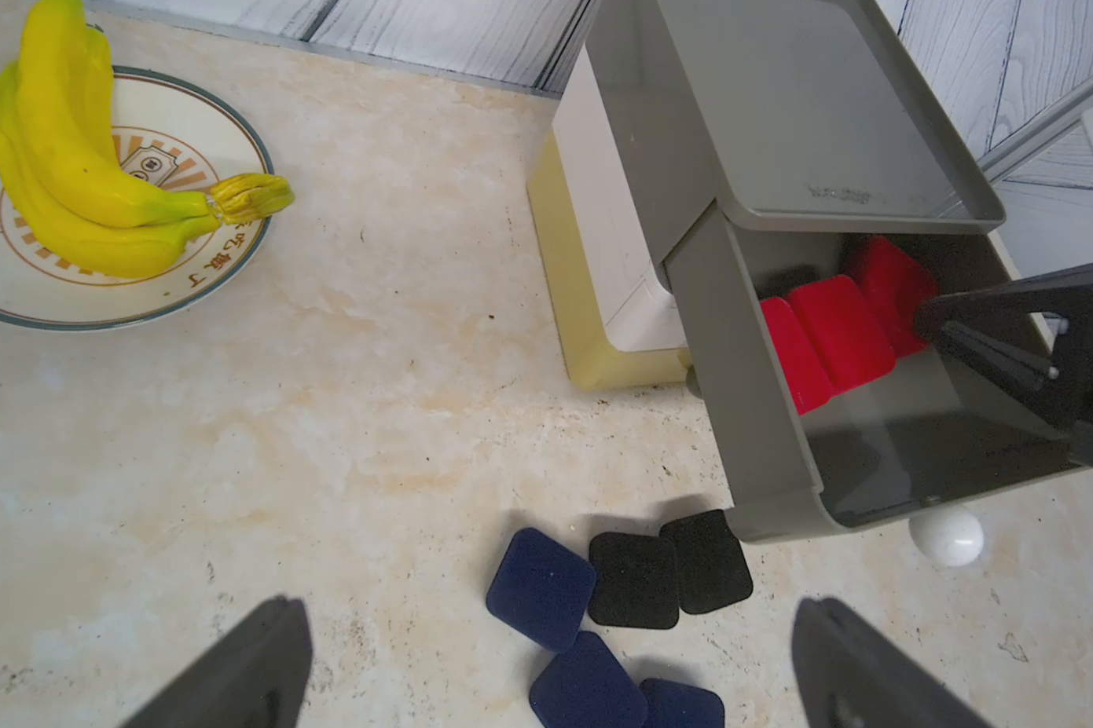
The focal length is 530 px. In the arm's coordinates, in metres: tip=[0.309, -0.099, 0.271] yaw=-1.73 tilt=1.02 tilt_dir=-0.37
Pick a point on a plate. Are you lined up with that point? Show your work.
Plate: at (184, 140)
Where the gripper would land, going straight down: (391, 626)
Error right in the picture ≈ -0.187 m
Error up in the picture ≈ 0.288 m
Picture right, in the arm's axes = (cos(yaw), sin(yaw)) = (cos(-1.73), sin(-1.73)) = (-0.159, -0.987)
Picture up, in the arm's axes = (-sin(yaw), cos(yaw)) = (0.987, -0.159)
Move = error right × picture right + error up × picture up = -0.187 × (-0.159, -0.987) + 0.288 × (0.987, -0.159) = (0.314, 0.139) m
Target = tip + move = (0.309, -0.099) + (0.314, 0.139) = (0.623, 0.040) m
Distance to move = √(0.314² + 0.139²) = 0.343 m
Lined up (within 0.02 m)? 0.343 ≥ 0.02, so no
